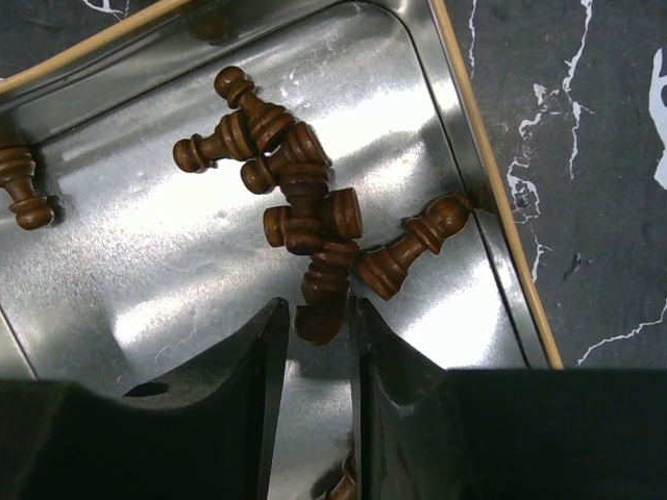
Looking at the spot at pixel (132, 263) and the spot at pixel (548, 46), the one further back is the spot at pixel (132, 263).
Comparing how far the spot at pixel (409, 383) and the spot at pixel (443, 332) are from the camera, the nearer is the spot at pixel (409, 383).
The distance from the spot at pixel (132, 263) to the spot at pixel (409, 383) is 12.9 cm.
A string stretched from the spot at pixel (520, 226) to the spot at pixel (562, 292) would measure 2.9 cm.
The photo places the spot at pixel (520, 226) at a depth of 15.8 cm.
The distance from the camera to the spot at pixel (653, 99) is 14.6 cm.
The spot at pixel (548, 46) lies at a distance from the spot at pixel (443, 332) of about 10.3 cm.
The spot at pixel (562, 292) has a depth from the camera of 16.0 cm.
